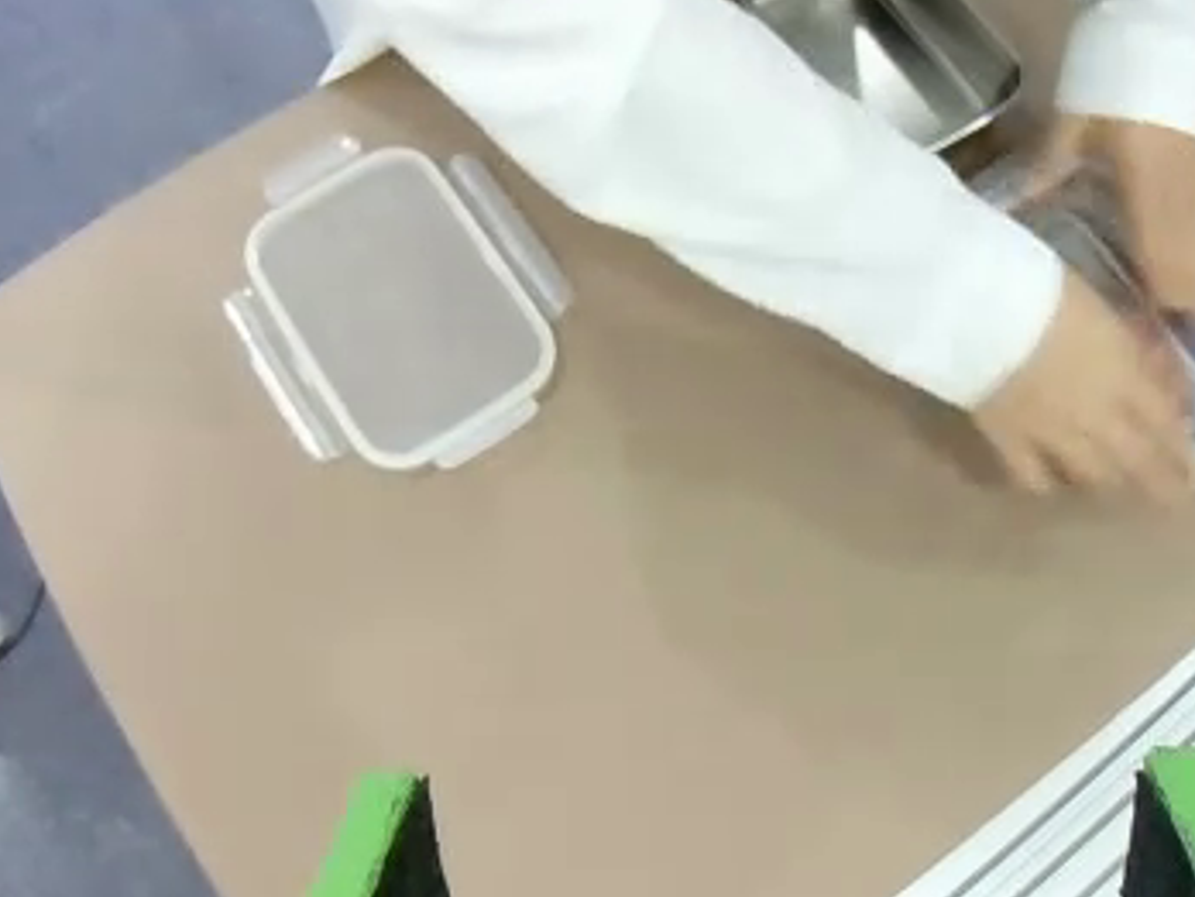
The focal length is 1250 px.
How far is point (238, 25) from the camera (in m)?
1.673
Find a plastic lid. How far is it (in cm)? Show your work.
Location: (417, 335)
Opposite edges: (302, 379), (496, 249)
Size in the image = sqrt((496 - 302)^2 + (379 - 249)^2) = 234 px
Real size: about 13.6 cm
Depth = focal length * real size / size in the image = 1250 * 13.6 / 234 = 72.6 cm
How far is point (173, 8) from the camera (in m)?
1.668
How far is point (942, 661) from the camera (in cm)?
68.7
